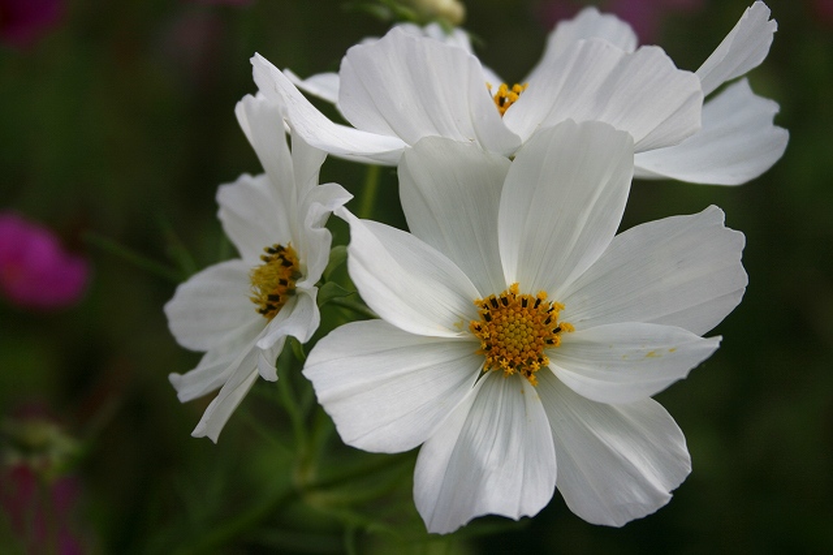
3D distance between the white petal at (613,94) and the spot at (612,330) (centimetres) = 3.9
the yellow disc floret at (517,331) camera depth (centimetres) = 25.0
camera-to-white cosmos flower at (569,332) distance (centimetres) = 25.3
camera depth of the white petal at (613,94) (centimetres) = 23.9
